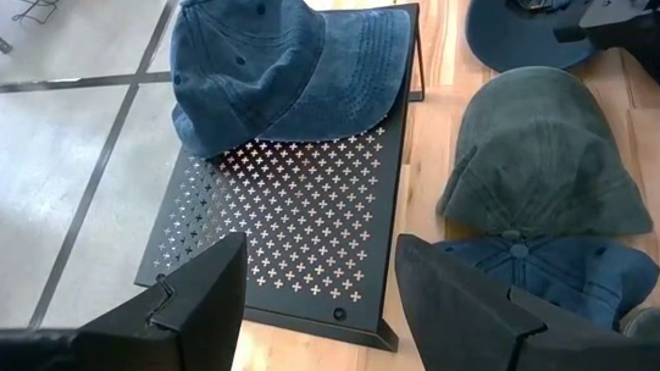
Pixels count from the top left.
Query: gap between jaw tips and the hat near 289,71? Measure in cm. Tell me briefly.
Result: Something like 27.2 cm.
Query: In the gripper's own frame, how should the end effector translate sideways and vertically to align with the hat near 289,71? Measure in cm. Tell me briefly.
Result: Shift 1.0 cm left and 3.4 cm up.
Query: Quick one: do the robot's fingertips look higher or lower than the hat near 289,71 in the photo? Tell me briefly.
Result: The robot's fingertips are lower in the photo.
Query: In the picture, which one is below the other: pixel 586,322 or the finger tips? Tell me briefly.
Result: In the picture, pixel 586,322 is below the finger tips.
